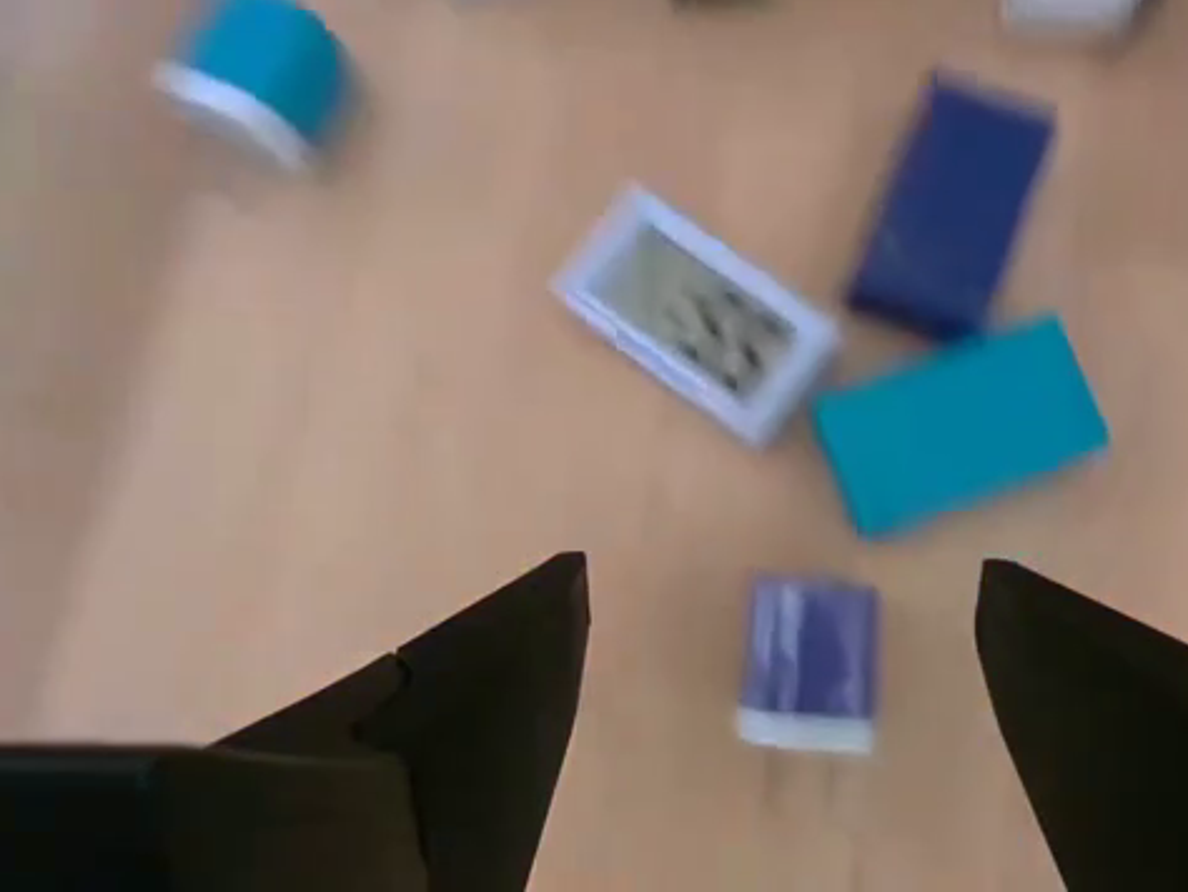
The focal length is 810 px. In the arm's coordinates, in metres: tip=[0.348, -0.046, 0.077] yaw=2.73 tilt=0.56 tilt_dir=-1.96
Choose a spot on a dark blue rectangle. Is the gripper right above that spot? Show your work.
Dark blue rectangle: pixel (953, 204)
Going straight down, the gripper lands at: (756, 603)
Error right in the picture: about 0.050 m
Error up in the picture: about 0.096 m
Picture right, in the arm's axes = (cos(yaw), sin(yaw)) = (cos(2.73), sin(2.73)) = (-0.916, 0.400)
Picture up, in the arm's axes = (-sin(yaw), cos(yaw)) = (-0.400, -0.916)
Move = error right * picture right + error up * picture up = 0.050 * (-0.916, 0.400) + 0.096 * (-0.400, -0.916) = (-0.084, -0.068) m
New position = tip + move = (0.348, -0.046) + (-0.084, -0.068) = (0.264, -0.114) m
Distance to move = sqrt((-0.084)^2 + (-0.068)^2) = 0.108 m
Lined up (within 0.02 m)? 0.108 >= 0.02, so no
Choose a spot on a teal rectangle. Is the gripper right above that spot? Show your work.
Teal rectangle: pixel (961, 422)
Going straight down, the gripper lands at: (756, 603)
Error right in the picture: about 0.048 m
Error up in the picture: about 0.042 m
Picture right, in the arm's axes = (cos(yaw), sin(yaw)) = (cos(2.73), sin(2.73)) = (-0.916, 0.400)
Picture up, in the arm's axes = (-sin(yaw), cos(yaw)) = (-0.400, -0.916)
Move = error right * picture right + error up * picture up = 0.048 * (-0.916, 0.400) + 0.042 * (-0.400, -0.916) = (-0.061, -0.019) m
New position = tip + move = (0.348, -0.046) + (-0.061, -0.019) = (0.287, -0.065) m
Distance to move = sqrt((-0.061)^2 + (-0.019)^2) = 0.064 m
Lined up (within 0.02 m)? 0.064 >= 0.02, so no
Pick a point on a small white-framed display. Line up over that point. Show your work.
Small white-framed display: pixel (698, 309)
Going straight down, the gripper lands at: (756, 603)
Error right in the picture: about -0.013 m
Error up in the picture: about 0.075 m
Picture right, in the arm's axes = (cos(yaw), sin(yaw)) = (cos(2.73), sin(2.73)) = (-0.916, 0.400)
Picture up, in the arm's axes = (-sin(yaw), cos(yaw)) = (-0.400, -0.916)
Move = error right * picture right + error up * picture up = -0.013 * (-0.916, 0.400) + 0.075 * (-0.400, -0.916) = (-0.018, -0.074) m
New position = tip + move = (0.348, -0.046) + (-0.018, -0.074) = (0.330, -0.120) m
Distance to move = sqrt((-0.018)^2 + (-0.074)^2) = 0.076 m
Already lined up (within 0.02 m)? 0.076 >= 0.02, so no
